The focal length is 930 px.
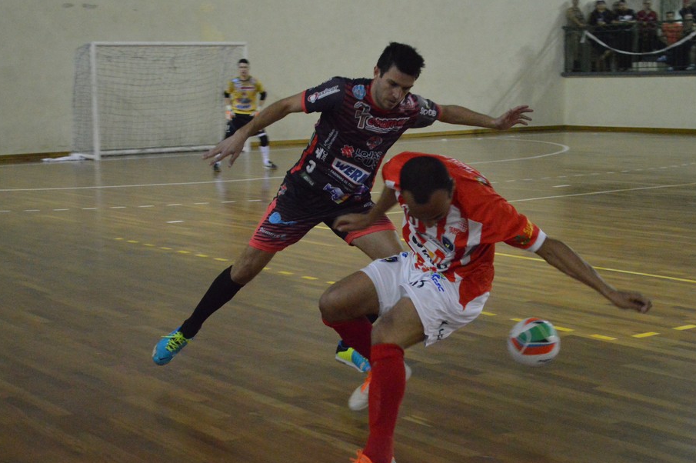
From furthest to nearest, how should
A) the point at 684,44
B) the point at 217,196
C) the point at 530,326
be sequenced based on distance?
1. the point at 684,44
2. the point at 217,196
3. the point at 530,326

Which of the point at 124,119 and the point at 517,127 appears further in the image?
the point at 517,127

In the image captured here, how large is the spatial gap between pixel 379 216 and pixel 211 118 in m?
16.6

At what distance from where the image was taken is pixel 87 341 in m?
5.19

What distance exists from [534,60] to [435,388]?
22.3m

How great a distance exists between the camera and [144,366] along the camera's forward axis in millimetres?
4723

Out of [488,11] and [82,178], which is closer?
[82,178]

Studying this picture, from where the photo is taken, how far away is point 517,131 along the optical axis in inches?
993

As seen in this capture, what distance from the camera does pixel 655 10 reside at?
1067 inches

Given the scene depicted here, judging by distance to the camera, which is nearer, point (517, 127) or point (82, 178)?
point (82, 178)

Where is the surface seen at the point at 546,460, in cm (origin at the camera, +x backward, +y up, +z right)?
(-342, -84, 73)

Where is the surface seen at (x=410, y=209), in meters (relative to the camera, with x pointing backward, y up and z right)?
(-3.39, 0.08, 0.23)

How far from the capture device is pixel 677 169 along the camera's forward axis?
14.7 metres

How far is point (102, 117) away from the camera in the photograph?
61.9ft

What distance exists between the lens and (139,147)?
19.4 m

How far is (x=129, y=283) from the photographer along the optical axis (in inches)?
267

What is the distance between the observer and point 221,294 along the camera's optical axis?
4764mm

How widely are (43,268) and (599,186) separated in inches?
311

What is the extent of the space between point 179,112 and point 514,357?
54.9ft

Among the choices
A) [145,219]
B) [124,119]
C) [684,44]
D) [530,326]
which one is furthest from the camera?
[684,44]

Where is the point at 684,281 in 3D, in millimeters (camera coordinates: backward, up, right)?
(-6621, -357, 2389)

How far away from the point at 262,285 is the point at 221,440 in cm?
308

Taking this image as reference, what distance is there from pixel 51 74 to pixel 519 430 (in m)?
16.4
